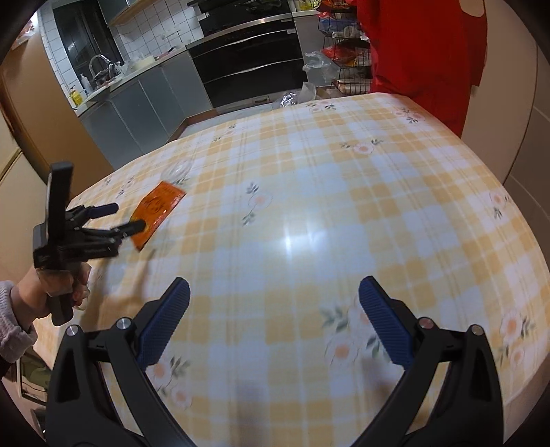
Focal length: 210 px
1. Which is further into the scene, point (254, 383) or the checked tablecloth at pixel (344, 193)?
checked tablecloth at pixel (344, 193)
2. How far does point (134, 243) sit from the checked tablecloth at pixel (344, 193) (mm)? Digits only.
306
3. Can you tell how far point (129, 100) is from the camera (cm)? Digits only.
107.9
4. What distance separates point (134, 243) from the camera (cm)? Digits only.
27.3
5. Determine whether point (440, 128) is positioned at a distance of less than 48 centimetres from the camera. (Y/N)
Y
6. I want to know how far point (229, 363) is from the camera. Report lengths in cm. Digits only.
15.1
